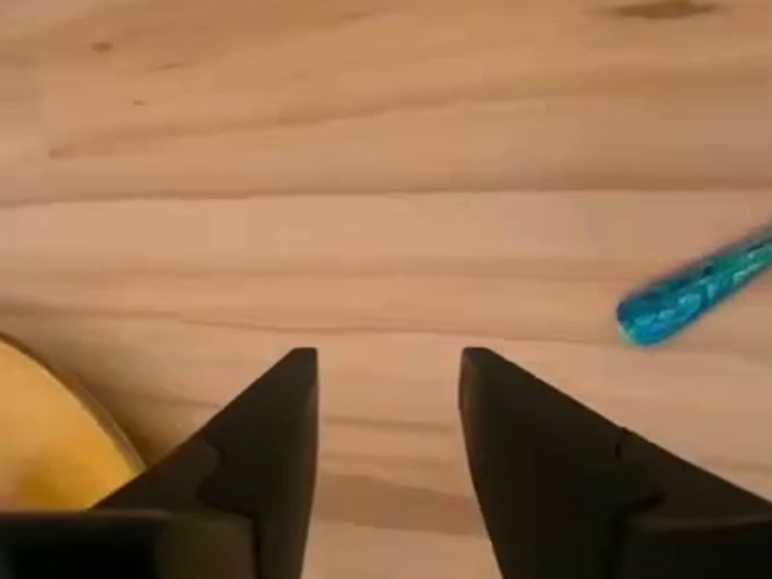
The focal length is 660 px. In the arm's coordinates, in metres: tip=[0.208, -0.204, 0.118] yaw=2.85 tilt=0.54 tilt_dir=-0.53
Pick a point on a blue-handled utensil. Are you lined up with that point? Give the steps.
Blue-handled utensil: at (748, 267)
Spot straight below the gripper: (562, 240)
Error right in the picture ≈ 0.053 m
Error up in the picture ≈ -0.002 m
Picture right, in the arm's axes = (cos(yaw), sin(yaw)) = (cos(2.85), sin(2.85)) = (-0.958, 0.287)
Picture up, in the arm's axes = (-sin(yaw), cos(yaw)) = (-0.287, -0.958)
Move = error right × picture right + error up × picture up = 0.053 × (-0.958, 0.287) + (-0.002) × (-0.287, -0.958) = (-0.050, 0.017) m
Goal = tip + move = (0.208, -0.204) + (-0.050, 0.017) = (0.158, -0.187) m
Distance to move = √((-0.050)² + 0.017²) = 0.053 m
Lined up (within 0.02 m)? 0.053 ≥ 0.02, so no
